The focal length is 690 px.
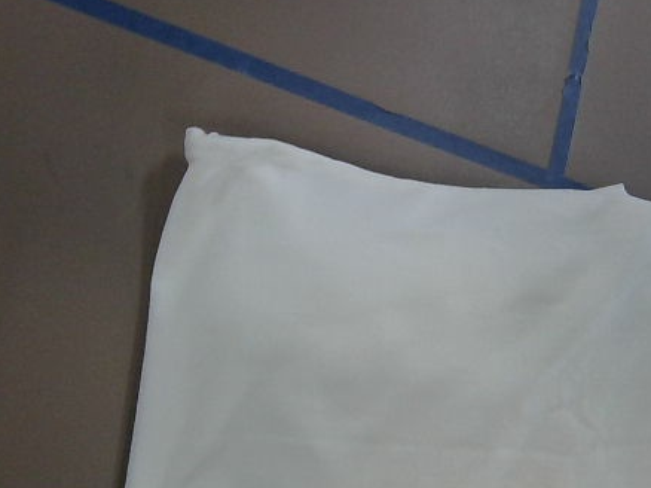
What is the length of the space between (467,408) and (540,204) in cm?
10.7

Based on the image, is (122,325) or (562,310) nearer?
(122,325)

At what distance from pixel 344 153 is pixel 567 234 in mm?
119

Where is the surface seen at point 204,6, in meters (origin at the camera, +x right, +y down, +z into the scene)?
(-0.056, -0.110, 0.325)

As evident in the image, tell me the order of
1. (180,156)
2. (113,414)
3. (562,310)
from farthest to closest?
(562,310)
(180,156)
(113,414)

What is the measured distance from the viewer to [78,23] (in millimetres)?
312

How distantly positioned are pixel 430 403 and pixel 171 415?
11.6 cm

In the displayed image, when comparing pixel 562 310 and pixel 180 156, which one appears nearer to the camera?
pixel 180 156

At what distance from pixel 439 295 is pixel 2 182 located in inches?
7.81

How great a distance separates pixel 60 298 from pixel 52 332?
0.57 inches

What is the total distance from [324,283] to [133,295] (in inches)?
3.28

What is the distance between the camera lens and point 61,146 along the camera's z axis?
0.994ft

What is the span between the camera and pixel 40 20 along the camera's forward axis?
308mm

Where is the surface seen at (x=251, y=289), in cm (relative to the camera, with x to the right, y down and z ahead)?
(-3.2, 2.0, 30.5)

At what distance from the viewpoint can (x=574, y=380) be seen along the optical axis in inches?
13.37

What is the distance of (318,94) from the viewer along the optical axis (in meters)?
0.33

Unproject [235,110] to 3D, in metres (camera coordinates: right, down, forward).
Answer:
(-0.041, -0.061, 0.321)

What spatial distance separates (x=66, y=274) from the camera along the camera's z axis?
29.6cm

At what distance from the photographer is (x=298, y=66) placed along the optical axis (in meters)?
0.33

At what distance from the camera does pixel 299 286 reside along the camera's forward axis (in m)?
0.31

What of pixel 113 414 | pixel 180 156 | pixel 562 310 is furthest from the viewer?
pixel 562 310

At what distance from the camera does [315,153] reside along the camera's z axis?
321 millimetres

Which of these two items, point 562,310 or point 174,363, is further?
point 562,310
